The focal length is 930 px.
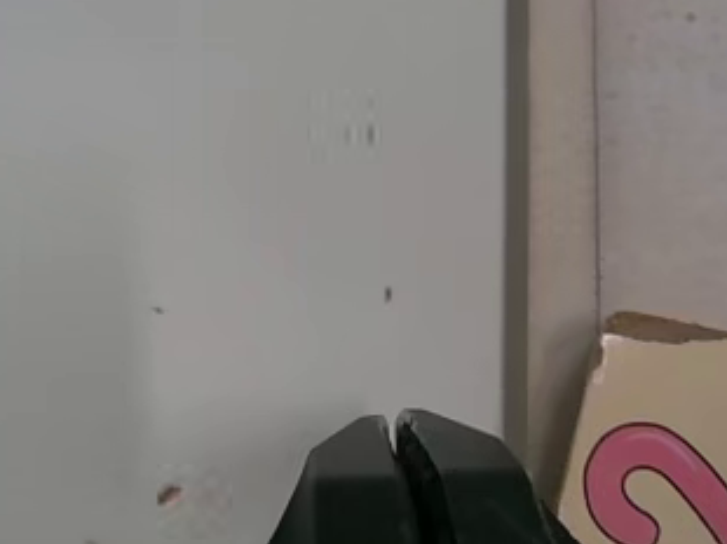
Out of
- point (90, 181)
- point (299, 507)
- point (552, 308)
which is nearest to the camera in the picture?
point (299, 507)

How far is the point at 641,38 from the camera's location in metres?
0.12

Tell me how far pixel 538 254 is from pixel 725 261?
2.1 cm

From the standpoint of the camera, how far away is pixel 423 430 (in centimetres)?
9.2

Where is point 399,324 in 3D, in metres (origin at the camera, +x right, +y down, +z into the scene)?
(0.005, 0.007, 0.118)

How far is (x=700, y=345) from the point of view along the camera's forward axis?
10.6cm

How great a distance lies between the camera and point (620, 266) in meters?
0.11

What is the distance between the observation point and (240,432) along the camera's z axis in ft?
0.39

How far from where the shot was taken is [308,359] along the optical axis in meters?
0.12

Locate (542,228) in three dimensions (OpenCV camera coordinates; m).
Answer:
(0.022, -0.005, 0.116)

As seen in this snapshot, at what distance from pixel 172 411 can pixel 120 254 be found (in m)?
0.02

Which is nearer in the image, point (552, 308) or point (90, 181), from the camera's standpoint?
point (552, 308)

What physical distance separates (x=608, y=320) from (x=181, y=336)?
0.181 ft

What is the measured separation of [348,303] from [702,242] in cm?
4.3

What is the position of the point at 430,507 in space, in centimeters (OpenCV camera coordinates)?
(0.6, 2.0, 7.7)

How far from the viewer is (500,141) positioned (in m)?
0.12

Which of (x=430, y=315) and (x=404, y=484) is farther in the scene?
(x=430, y=315)

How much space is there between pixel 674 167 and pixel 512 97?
0.02 metres

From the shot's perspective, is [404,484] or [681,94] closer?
[404,484]

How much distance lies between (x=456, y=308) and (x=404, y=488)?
41 millimetres

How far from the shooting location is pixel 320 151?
0.13 meters

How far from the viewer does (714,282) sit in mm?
110

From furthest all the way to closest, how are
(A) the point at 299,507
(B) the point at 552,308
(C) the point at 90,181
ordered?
(C) the point at 90,181
(B) the point at 552,308
(A) the point at 299,507
